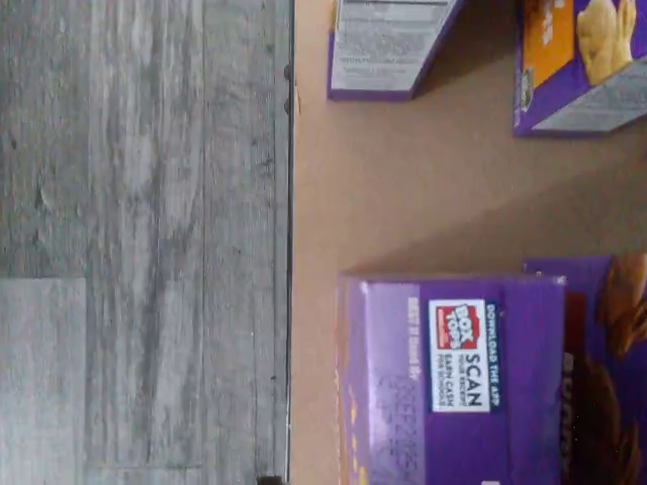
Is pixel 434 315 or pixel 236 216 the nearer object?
pixel 434 315

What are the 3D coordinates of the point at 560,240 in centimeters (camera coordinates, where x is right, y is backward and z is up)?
(12.8, -34.3, 0.7)

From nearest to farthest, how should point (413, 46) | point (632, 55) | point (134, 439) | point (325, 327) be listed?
point (632, 55) → point (413, 46) → point (325, 327) → point (134, 439)

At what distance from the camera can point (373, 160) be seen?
34.2 cm

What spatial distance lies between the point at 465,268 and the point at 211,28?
232 mm

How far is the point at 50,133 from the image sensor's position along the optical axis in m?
0.41

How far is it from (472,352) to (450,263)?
0.690 ft

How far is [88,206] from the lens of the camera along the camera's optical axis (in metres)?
0.41

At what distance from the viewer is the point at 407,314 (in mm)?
136

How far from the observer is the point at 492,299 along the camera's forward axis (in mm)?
136

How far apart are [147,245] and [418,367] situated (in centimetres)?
30.7

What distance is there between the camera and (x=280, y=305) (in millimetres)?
408

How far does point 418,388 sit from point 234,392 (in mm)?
290

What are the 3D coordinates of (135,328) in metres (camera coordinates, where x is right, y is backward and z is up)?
(-0.130, -0.404, -0.050)

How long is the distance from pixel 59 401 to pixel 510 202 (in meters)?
0.31

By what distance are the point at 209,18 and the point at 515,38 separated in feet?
0.65

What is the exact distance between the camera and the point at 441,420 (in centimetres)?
13.4

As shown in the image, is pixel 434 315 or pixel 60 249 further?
pixel 60 249

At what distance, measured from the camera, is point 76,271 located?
1.325ft

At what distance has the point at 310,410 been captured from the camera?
33.7cm

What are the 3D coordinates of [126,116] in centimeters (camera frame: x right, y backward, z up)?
(-13.6, -40.7, 9.1)

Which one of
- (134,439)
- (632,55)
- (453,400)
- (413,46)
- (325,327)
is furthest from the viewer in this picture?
(134,439)

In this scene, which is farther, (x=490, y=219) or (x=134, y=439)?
(x=134, y=439)
